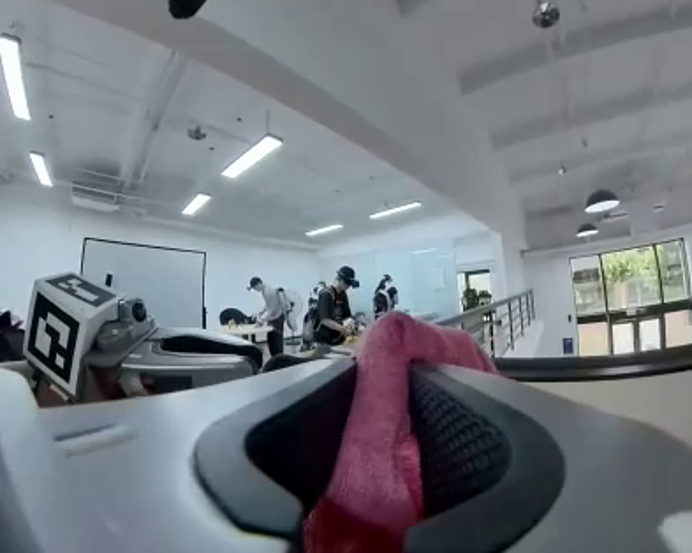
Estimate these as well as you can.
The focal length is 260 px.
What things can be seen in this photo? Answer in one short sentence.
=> A pink cloth, a device with a black-and-white square marker, people working at tables, a whiteboard, a railing, ceiling lights and large windows.
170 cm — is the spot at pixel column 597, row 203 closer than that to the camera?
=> nope
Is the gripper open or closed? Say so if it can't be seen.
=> Can't tell, no jaws are clearly visible
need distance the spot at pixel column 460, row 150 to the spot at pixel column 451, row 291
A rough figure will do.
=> 320 cm
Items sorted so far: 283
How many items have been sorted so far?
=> 283 items
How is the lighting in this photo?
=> Bright, with ceiling lights and daylight
